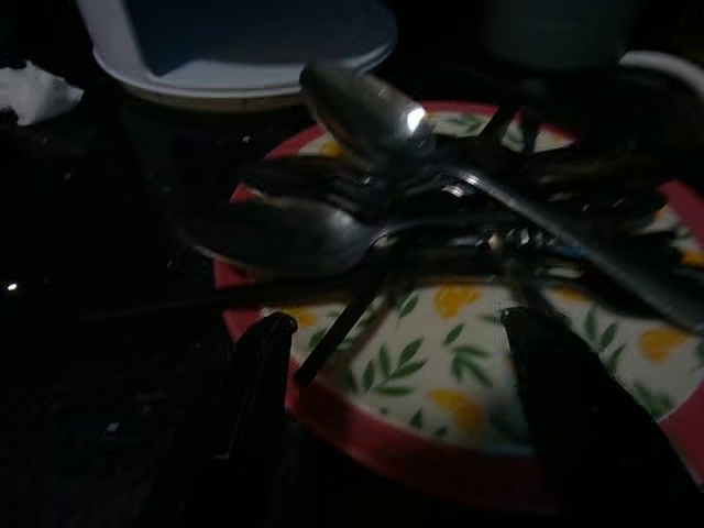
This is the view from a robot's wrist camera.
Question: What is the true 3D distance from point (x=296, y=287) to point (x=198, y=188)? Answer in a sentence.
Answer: My estimate is 0.112 m.

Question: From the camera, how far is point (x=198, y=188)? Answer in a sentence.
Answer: It's roughly 0.239 m from the lens.

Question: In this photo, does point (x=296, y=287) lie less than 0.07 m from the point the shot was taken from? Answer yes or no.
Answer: No.

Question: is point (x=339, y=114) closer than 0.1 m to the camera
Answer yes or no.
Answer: No.

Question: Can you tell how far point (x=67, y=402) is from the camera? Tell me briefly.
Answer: Looks like 0.149 m.

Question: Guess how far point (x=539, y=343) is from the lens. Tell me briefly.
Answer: 0.095 m.

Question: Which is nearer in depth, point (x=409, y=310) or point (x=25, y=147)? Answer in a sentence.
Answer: The closer one is point (x=409, y=310).

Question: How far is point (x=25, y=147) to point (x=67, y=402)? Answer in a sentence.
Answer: That's roughly 0.193 m.

